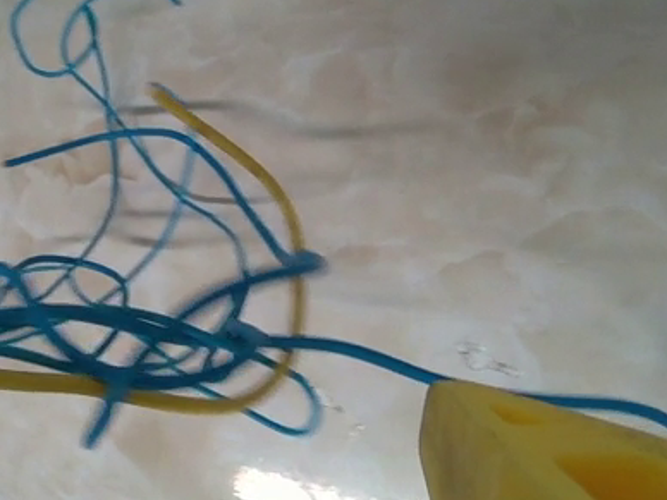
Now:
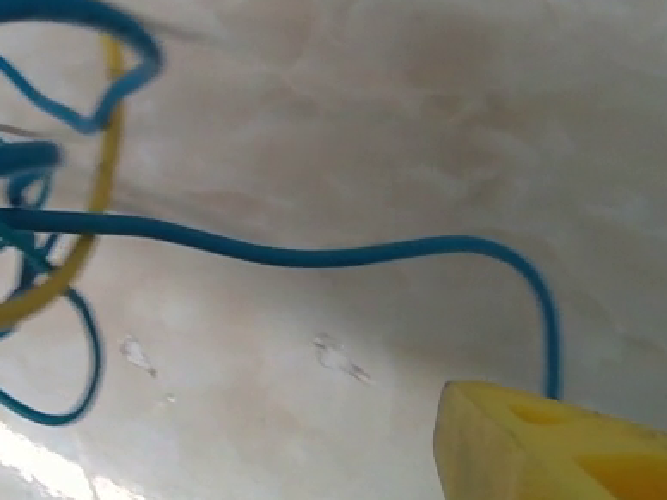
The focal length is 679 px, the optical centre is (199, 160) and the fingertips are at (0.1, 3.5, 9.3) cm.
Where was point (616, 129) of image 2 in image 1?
[659, 91]
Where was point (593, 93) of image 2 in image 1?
[626, 67]
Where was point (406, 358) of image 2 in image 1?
[540, 343]
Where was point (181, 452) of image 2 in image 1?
[383, 470]
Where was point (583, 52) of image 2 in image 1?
[603, 34]
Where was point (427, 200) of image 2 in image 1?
[511, 204]
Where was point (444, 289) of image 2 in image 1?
[553, 276]
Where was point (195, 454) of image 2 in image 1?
[394, 470]
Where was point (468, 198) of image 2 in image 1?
[547, 192]
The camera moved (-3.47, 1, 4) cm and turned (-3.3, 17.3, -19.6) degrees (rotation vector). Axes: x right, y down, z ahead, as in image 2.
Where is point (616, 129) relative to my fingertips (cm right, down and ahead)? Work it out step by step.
In image 1: (659, 91)
Lens distortion: small
Corrected for the turn = (659, 91) rotated by (3.3, -17.3, 19.6) degrees = (411, 169)
Shift in x = 411 - 616 = -205 px
Pixels from centre = 411 - 199 = 212 px
Depth = (focal length * move right - pixels from centre * move ahead) / shift = (679 * (-3.47) - 212 * 4) / (-205) = (-2356.13 - 848) / (-205) = -3204.13 / (-205) = 15.6 cm
Right of the camera = (x - centre x) * depth / focal length = (616 - 199) * 15.6 / 679 = 9.6 cm
Down from the camera = (y - centre y) * depth / focal length = (129 - 160) * 15.6 / 679 = -0.7 cm
Offset = (right, down, depth) - fingertips = (9.6, -0.7, 15.6) - (0.1, 3.5, 9.3) = (9.5, -4.2, 6.3) cm
Between the fingers? no
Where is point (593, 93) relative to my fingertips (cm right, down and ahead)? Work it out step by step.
In image 1: (626, 67)
Lens distortion: small
Corrected for the turn = (626, 67) rotated by (3.3, -17.3, 19.6) degrees = (395, 140)
Shift in x = 395 - 593 = -198 px
Pixels from centre = 395 - 199 = 196 px
Depth = (focal length * move right - pixels from centre * move ahead) / shift = (679 * (-3.47) - 196 * 4) / (-198) = (-2356.13 - 784) / (-198) = -3140.13 / (-198) = 15.9 cm
Right of the camera = (x - centre x) * depth / focal length = (593 - 199) * 15.9 / 679 = 9.2 cm
Down from the camera = (y - centre y) * depth / focal length = (93 - 160) * 15.9 / 679 = -1.6 cm
Offset = (right, down, depth) - fingertips = (9.2, -1.6, 15.9) - (0.1, 3.5, 9.3) = (9.1, -5.1, 6.6) cm
Between the fingers? no
